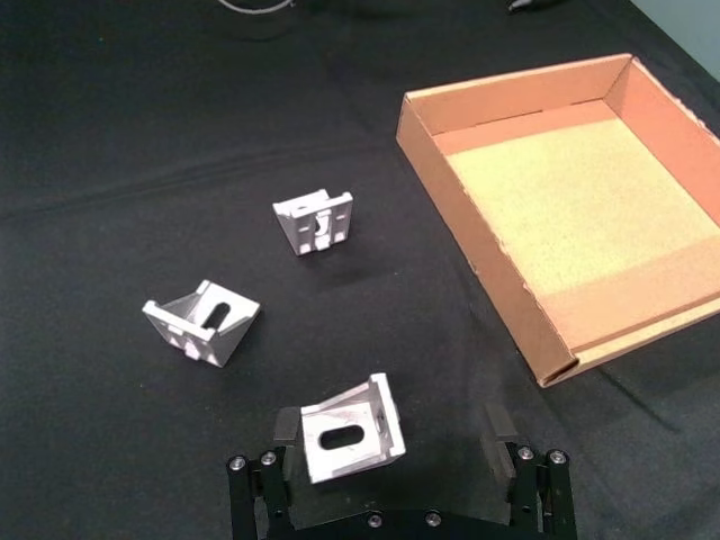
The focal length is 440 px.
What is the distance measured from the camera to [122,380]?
0.727 ft

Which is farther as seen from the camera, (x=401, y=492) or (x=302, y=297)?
(x=302, y=297)

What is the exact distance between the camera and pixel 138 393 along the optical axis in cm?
21.9

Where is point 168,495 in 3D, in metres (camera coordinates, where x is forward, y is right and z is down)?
(0.198, -0.086, 0.102)

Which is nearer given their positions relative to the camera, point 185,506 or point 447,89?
point 185,506

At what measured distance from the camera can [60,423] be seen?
20.9 centimetres

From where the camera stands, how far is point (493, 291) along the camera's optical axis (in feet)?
0.860

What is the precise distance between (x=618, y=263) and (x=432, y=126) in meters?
0.158

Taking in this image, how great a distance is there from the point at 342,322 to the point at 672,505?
0.625 feet

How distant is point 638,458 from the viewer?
23.0 centimetres

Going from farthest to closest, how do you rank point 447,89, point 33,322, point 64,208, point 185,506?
point 447,89 → point 64,208 → point 33,322 → point 185,506

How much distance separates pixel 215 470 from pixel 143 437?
0.039 m

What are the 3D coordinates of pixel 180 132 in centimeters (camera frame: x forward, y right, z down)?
(30.9, -12.5, -9.7)

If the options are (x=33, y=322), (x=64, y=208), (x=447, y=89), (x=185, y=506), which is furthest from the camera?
(x=447, y=89)

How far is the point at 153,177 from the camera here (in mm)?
287

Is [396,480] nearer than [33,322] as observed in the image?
Yes

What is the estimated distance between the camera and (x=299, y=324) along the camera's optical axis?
24.6cm

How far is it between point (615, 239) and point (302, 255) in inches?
8.36

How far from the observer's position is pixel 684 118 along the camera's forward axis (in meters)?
0.321

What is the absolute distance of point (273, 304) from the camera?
0.823 feet

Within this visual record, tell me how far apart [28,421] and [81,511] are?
0.169 feet

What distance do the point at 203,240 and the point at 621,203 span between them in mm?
290

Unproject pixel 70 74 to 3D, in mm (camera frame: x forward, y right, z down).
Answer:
(326, -215, -146)
